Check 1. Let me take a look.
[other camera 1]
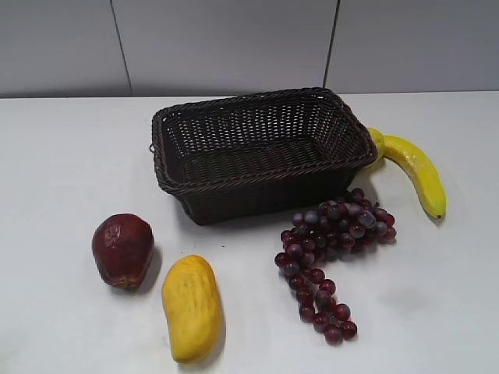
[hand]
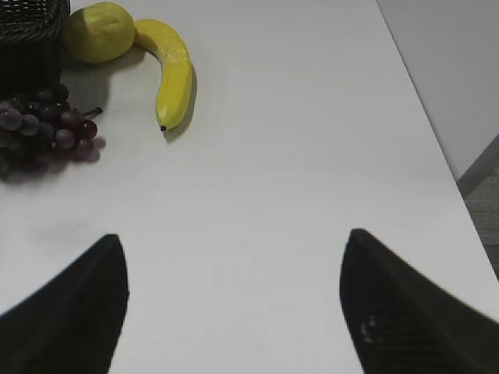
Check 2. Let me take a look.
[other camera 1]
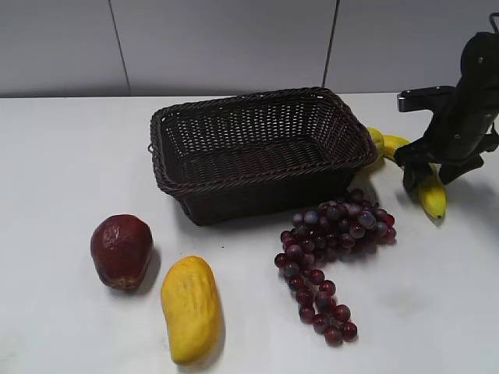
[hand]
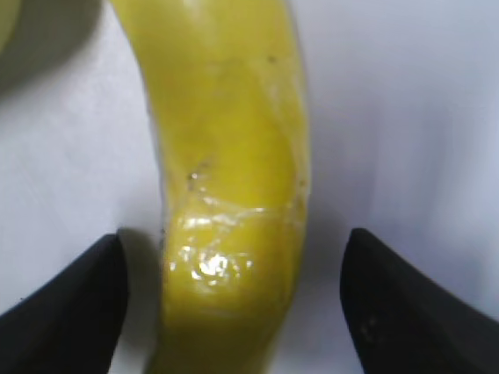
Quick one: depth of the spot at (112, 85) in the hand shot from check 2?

11.3 cm

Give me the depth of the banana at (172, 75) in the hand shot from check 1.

46.4 cm

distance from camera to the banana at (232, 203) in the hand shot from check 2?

8.6 cm

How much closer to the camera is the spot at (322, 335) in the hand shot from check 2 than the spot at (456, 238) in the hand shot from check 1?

26.5 cm

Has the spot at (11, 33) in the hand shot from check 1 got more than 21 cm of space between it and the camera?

yes

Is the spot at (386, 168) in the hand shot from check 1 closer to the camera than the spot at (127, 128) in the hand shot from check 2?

no

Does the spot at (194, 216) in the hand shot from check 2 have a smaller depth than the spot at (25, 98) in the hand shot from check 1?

yes

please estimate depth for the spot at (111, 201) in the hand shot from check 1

40.8 cm

